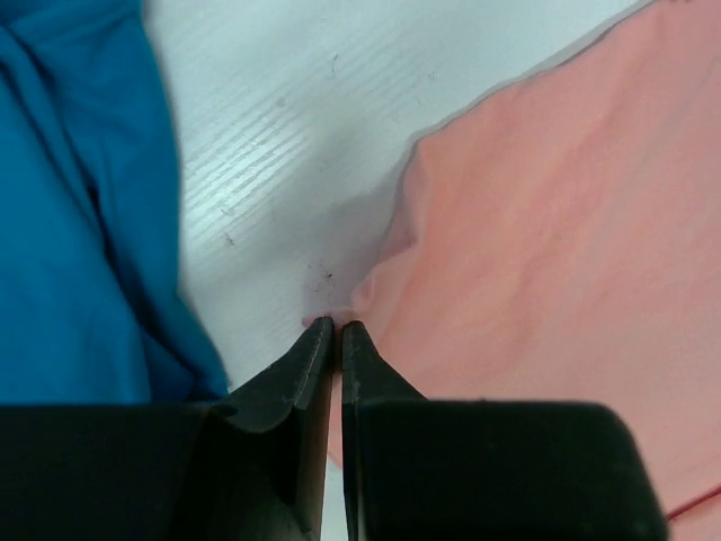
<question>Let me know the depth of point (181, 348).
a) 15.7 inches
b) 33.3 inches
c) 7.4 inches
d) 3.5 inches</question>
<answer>c</answer>
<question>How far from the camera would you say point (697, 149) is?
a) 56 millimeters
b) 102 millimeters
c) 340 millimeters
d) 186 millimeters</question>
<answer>d</answer>
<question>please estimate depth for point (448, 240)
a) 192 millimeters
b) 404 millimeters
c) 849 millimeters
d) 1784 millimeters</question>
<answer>a</answer>
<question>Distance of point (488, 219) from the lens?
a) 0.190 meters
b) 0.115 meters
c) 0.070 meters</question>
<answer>a</answer>
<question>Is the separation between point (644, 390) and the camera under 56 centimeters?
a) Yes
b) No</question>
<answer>a</answer>
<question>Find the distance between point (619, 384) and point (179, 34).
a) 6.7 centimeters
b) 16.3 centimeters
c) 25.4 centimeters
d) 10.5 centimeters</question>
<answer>c</answer>
